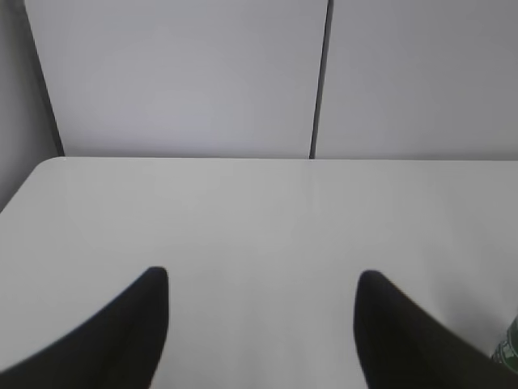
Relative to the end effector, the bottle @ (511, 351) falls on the right.
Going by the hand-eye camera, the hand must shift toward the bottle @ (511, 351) down.
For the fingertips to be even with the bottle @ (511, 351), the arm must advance 117 mm.
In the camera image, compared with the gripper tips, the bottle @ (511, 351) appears lower.
